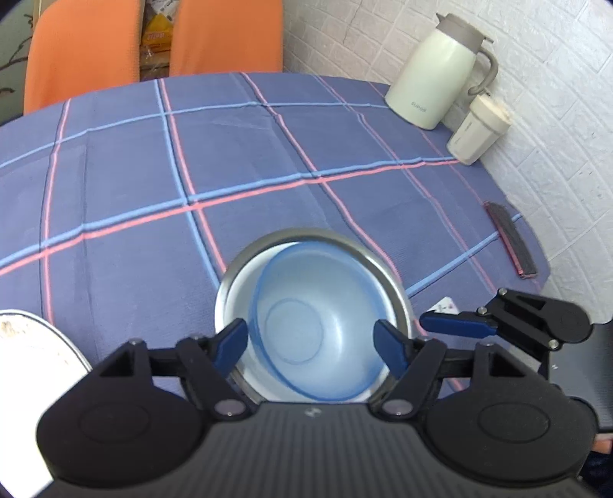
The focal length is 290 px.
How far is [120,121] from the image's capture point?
26.9cm

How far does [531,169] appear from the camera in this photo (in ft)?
1.475

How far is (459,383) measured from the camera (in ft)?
0.772

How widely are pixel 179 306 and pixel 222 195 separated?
0.391ft

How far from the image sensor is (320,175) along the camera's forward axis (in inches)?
12.96

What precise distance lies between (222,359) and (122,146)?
0.288 metres

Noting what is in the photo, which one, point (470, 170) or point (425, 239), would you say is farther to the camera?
point (470, 170)

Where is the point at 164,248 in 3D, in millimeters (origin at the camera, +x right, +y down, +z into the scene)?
(-127, -5, 215)

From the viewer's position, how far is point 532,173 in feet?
1.476

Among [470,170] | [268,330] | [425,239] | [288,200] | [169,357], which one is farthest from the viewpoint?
[470,170]

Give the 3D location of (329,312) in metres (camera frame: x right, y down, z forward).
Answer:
(0.008, 0.039, 0.191)

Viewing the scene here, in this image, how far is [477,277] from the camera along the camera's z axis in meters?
0.334

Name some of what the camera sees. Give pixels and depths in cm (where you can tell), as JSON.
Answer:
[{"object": "white plate", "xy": [39, 344]}, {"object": "small cup", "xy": [479, 130], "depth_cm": 44.4}, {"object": "blue bowl", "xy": [318, 306], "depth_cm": 19.4}, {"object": "checked tablecloth", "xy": [153, 172], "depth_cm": 25.0}, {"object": "dark phone", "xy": [510, 236], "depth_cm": 41.4}, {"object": "cream jug", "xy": [433, 72], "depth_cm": 43.4}]

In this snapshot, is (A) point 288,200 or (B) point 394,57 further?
(B) point 394,57

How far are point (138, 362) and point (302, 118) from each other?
15.59 inches

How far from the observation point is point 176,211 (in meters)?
0.237

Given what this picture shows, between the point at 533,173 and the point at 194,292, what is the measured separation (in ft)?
2.051

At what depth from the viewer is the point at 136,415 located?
0.048 m
